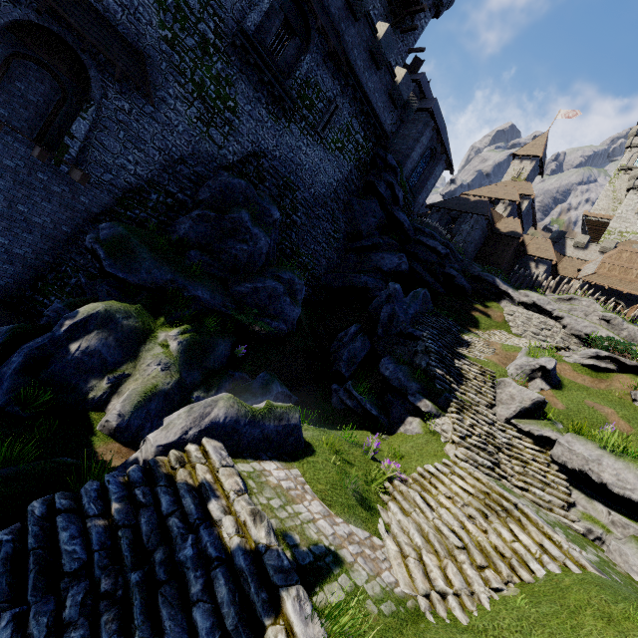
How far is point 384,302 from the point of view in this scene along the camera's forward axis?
832 inches

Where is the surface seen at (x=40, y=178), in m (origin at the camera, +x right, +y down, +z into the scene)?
(-11.12, -5.59, 12.73)

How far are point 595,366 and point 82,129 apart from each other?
26532 mm

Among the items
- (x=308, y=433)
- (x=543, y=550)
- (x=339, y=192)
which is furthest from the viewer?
(x=339, y=192)

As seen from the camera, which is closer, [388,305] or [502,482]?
[502,482]

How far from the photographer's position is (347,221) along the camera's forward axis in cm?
2405

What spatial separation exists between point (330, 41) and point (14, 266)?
739 inches

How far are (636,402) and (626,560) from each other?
1049cm

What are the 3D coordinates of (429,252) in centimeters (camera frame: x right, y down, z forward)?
(894, -538, 2589)

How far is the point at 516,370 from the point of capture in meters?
16.0

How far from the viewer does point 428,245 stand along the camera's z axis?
84.3 feet

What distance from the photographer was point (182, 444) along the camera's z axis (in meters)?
6.36

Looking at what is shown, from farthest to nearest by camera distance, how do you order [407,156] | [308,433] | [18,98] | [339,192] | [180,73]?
[407,156] → [339,192] → [18,98] → [180,73] → [308,433]

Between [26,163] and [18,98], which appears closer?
[26,163]

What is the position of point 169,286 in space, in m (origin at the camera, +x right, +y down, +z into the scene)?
(-5.83, -1.27, 12.48)

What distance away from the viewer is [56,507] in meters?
4.93

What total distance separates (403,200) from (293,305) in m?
16.2

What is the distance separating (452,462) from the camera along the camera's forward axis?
991 centimetres

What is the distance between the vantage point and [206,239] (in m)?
14.8

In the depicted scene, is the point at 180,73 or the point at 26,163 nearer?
the point at 26,163

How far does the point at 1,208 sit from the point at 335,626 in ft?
56.1

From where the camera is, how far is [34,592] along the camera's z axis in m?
4.01

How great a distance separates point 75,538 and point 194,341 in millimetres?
7437
